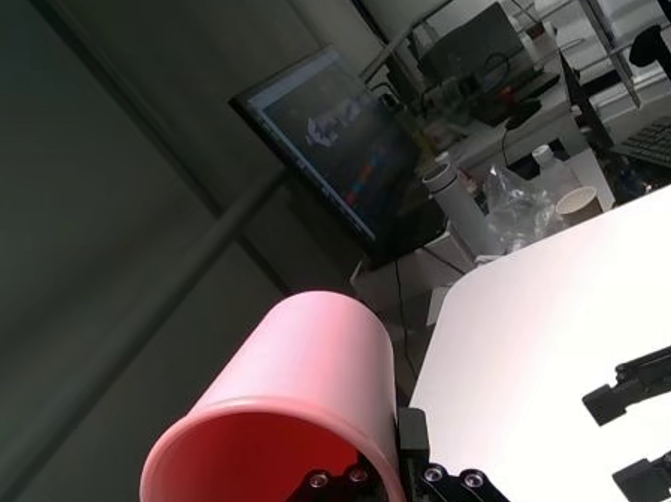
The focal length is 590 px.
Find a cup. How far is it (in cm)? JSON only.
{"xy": [579, 205], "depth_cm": 99.0}
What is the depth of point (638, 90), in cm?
284.8
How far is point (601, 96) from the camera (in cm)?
296.6
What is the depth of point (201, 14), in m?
1.737
